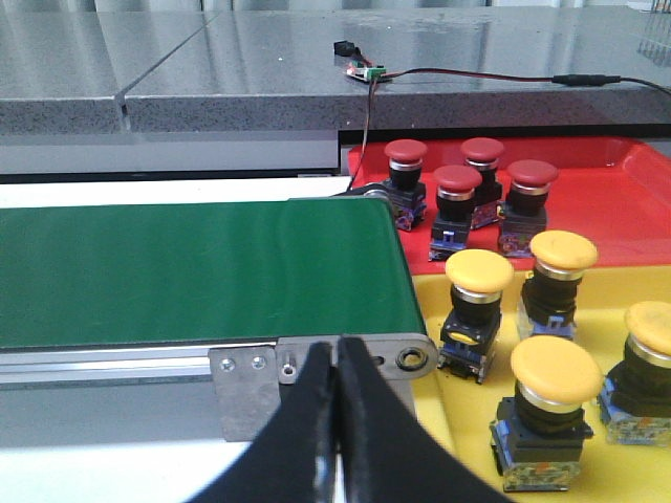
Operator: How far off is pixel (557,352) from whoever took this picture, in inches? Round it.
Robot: 9 inches
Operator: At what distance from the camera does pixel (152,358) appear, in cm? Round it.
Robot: 26 centimeters
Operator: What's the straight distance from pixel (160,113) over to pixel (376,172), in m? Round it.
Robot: 0.24 meters
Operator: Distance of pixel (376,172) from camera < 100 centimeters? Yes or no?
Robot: yes
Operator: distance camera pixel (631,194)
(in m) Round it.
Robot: 0.53 meters
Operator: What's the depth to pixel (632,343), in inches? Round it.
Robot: 10 inches
